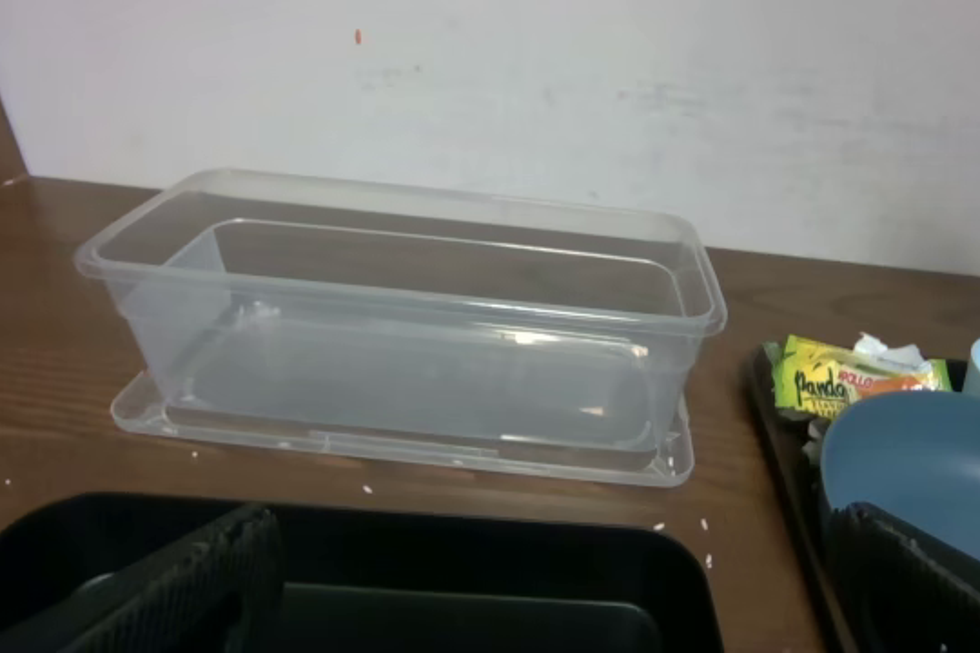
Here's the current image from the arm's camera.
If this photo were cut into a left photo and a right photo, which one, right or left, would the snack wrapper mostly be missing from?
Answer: Left
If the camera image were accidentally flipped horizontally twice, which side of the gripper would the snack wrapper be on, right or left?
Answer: Right
